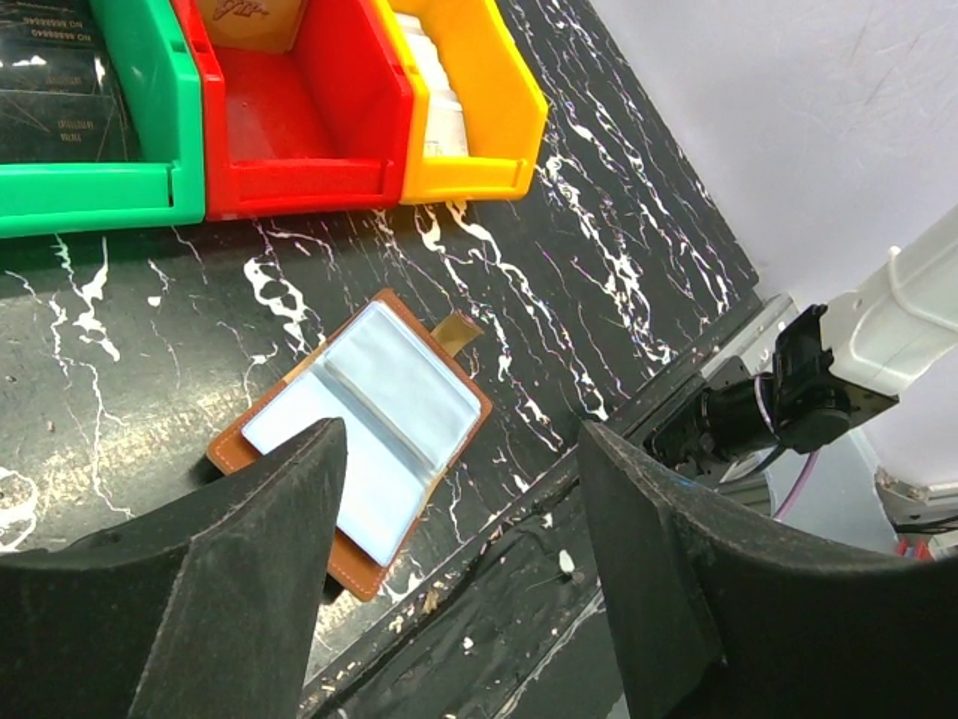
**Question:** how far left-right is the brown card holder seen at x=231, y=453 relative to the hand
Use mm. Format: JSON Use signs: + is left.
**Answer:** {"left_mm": 104}

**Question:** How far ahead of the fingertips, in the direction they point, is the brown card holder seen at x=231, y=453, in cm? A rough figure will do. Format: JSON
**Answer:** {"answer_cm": 6}

